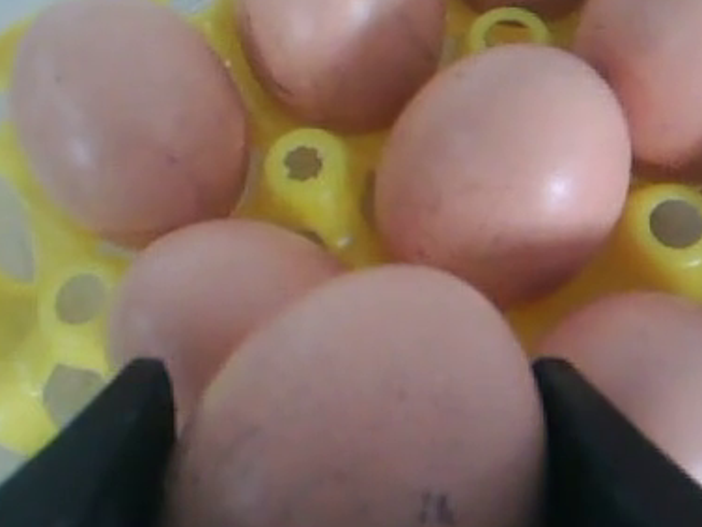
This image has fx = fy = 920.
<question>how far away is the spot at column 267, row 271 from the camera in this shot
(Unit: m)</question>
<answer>0.148 m</answer>
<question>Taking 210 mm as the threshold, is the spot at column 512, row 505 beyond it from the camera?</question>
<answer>no</answer>
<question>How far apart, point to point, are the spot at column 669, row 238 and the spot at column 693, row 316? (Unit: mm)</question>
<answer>35 mm</answer>
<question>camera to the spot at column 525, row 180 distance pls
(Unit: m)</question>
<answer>0.145 m</answer>
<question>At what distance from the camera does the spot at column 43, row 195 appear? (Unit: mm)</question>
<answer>186 mm</answer>
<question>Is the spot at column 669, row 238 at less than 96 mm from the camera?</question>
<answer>no</answer>
